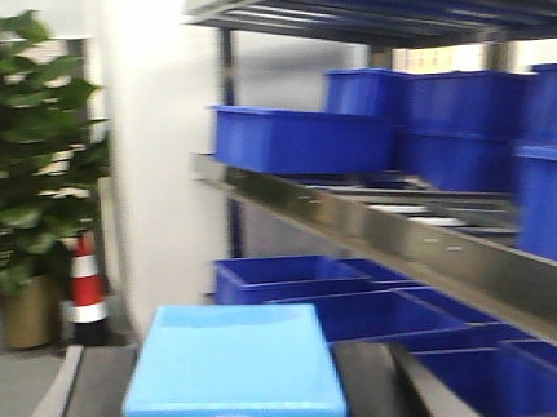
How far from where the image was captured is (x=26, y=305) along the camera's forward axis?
2.735 metres

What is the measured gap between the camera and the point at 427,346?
5.799 feet

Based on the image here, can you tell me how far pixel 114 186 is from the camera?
9.363 feet

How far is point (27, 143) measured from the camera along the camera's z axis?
8.673 feet

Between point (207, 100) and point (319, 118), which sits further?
point (207, 100)

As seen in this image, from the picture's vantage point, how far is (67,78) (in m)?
2.731

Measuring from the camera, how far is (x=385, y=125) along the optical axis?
1.927 meters

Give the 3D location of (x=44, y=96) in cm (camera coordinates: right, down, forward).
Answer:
(-95.8, -46.2, 258.0)

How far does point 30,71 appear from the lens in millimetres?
2651

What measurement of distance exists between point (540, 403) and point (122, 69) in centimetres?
172.8

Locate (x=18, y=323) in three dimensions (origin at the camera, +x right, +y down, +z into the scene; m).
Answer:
(-1.144, 0.508, 2.752)

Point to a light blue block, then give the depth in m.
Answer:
(234, 363), 0.097 m

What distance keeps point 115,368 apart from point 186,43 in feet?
7.667

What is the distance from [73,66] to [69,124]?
0.790 feet

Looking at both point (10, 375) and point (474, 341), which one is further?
point (10, 375)

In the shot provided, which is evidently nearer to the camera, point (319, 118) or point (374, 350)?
point (374, 350)

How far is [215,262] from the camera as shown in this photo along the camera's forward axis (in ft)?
7.299

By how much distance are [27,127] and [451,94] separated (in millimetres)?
1652
